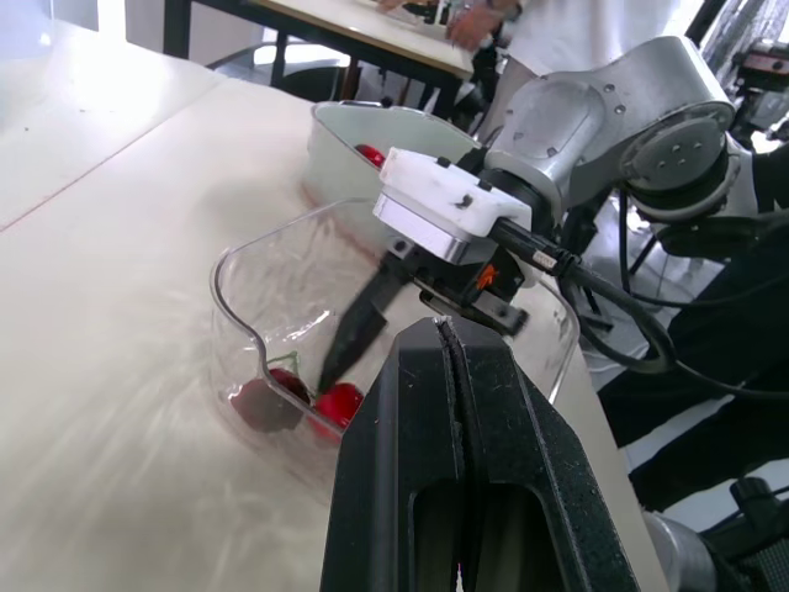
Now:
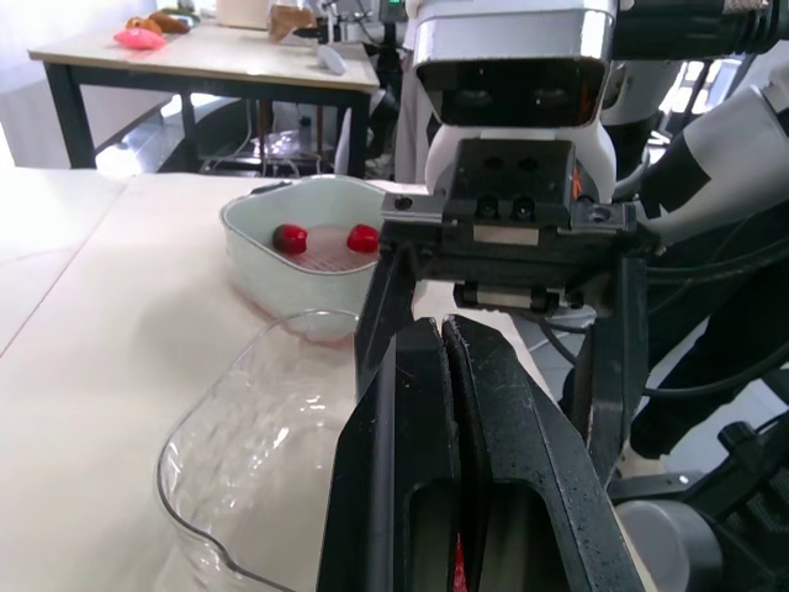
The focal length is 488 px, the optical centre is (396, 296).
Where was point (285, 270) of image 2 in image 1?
[363, 168]
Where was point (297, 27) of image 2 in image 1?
[408, 2]
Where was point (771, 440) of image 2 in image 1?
[786, 504]
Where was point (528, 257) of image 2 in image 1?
moved
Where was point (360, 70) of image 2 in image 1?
[458, 55]
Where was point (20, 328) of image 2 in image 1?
[98, 163]
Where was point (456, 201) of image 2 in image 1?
moved
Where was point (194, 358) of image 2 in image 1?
[252, 231]
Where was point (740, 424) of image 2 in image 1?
[756, 481]
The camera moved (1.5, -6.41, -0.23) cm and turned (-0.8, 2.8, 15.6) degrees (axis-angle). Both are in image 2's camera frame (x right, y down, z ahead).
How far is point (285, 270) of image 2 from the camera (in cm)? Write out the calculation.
Match in image 1: (363, 168)
Lens distortion: small
Without the rotation = (363, 168) rotated by (0.8, -2.8, -15.6) degrees = (305, 177)
Shift in y = 177 - 270 = -93 px
Pixels from centre = 177 - 296 = -119 px
Depth = (focal length × move down - pixels from centre × move ahead) / shift = (488 × (-6.41) - (-119) × (-0.23)) / (-93) = (-3128.08 - 27.37) / (-93) = -3155.45 / (-93) = 33.9 cm
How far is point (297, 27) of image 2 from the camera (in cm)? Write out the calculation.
Match in image 1: (408, 2)
Lens distortion: small
Without the rotation = (408, 2) rotated by (0.8, -2.8, -15.6) degrees = (303, 2)
Shift in y = 2 - 27 = -25 px
Pixels from centre = 2 - 296 = -294 px
Depth = (focal length × move down - pixels from centre × move ahead) / shift = (488 × (-6.41) - (-294) × (-0.23)) / (-25) = (-3128.08 - 67.62) / (-25) = -3195.7 / (-25) = 127.8 cm
